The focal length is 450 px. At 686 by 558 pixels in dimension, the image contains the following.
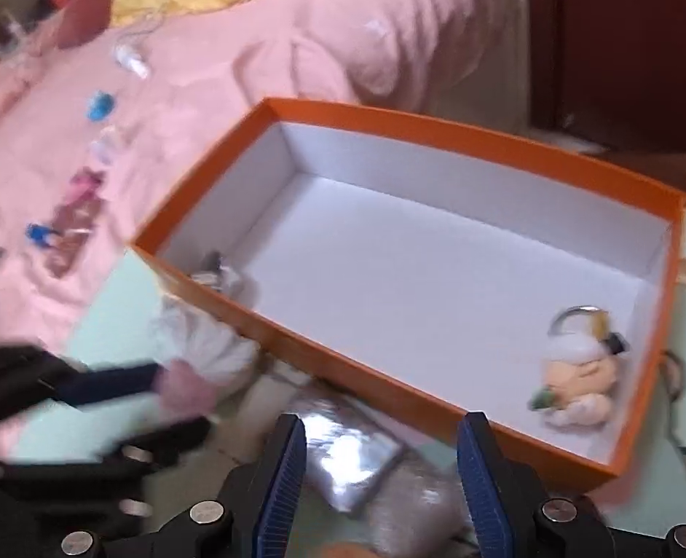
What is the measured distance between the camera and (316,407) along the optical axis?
190mm

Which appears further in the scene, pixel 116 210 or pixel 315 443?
pixel 116 210

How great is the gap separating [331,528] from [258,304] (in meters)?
0.13

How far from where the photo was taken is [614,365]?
0.16m

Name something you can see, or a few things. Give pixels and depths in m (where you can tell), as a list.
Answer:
- box (381, 391)
- keychain (581, 373): 0.160 m

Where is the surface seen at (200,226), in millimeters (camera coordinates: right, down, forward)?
(-83, -31, 252)

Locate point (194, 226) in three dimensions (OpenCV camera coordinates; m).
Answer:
(-0.086, -0.031, 0.248)

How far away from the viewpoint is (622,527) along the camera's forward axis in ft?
0.47

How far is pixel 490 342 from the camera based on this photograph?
20.6cm

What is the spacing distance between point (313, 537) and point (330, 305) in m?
0.12

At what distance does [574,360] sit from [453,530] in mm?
84

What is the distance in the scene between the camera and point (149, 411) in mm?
237

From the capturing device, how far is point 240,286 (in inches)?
10.30

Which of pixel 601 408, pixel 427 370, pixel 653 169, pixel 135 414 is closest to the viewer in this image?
pixel 601 408

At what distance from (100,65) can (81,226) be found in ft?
1.97

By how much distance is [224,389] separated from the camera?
0.21m

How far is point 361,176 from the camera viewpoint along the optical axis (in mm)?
280

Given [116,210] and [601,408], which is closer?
[601,408]
